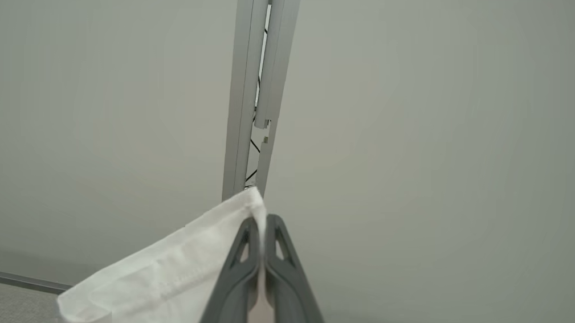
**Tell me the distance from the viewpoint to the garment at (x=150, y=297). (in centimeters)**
11.3

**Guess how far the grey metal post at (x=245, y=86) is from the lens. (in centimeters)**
38.6

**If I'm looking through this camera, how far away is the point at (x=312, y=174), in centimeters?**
43.6

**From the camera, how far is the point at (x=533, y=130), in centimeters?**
39.6

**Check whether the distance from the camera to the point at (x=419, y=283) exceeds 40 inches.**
No

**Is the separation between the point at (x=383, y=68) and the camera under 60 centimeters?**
Yes

